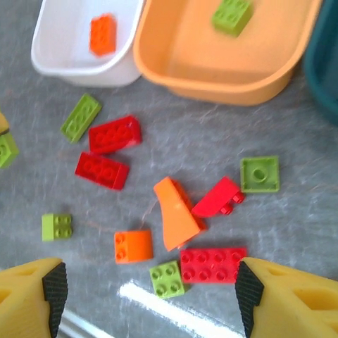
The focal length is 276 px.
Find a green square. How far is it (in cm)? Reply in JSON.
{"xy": [259, 174], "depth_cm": 25.6}
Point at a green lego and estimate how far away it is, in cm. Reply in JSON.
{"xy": [232, 15], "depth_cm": 29.3}
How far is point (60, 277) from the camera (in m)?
0.088
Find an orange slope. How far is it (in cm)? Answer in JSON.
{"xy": [175, 213], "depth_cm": 27.2}
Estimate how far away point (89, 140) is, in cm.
37.8
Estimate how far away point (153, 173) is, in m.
0.325
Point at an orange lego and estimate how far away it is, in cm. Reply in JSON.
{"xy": [103, 34], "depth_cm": 37.3}
